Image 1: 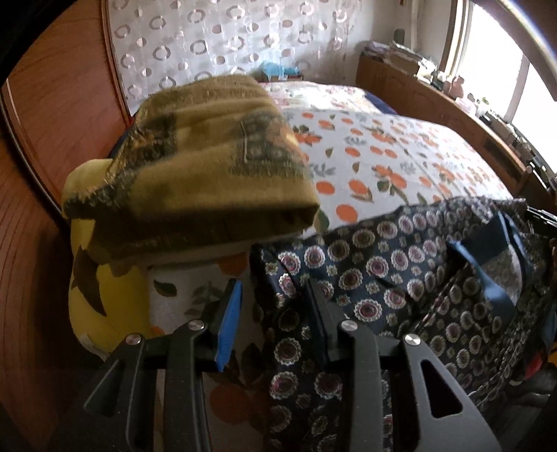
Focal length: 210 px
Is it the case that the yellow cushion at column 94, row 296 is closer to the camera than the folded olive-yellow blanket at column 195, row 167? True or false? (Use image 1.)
False.

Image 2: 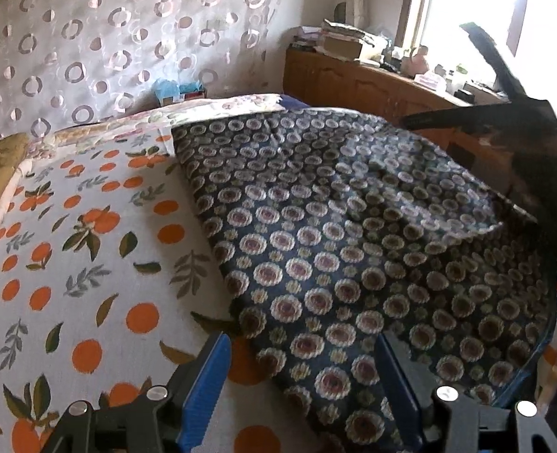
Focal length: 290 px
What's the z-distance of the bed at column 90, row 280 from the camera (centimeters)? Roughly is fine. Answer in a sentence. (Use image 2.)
From the lens, the bed at column 90, row 280 is about 16 cm away.

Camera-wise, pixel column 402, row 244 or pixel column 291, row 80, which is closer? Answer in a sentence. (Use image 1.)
Measured from the camera, the closer of pixel column 402, row 244 and pixel column 291, row 80 is pixel column 402, row 244.

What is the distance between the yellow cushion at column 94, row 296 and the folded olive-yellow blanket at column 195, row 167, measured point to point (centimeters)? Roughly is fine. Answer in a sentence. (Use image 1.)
The 3D distance between the yellow cushion at column 94, row 296 and the folded olive-yellow blanket at column 195, row 167 comes to 23 cm.

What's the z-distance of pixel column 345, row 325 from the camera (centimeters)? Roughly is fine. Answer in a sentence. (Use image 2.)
Pixel column 345, row 325 sits 14 cm from the camera.

